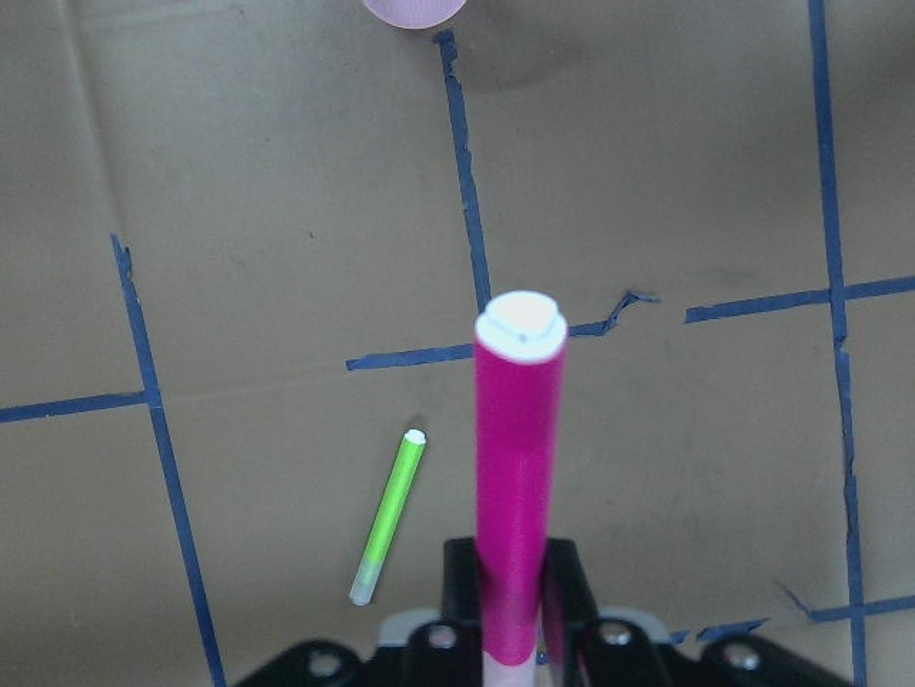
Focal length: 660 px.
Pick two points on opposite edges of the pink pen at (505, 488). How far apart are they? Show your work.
True size ≈ 1.4 cm
Edge pixels: (478, 487), (549, 491)
Size in the image = √((549 - 478)² + (491 - 487)²) = 71 px
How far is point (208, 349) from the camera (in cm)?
45.8
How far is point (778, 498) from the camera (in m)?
0.475
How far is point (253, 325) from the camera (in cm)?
45.6
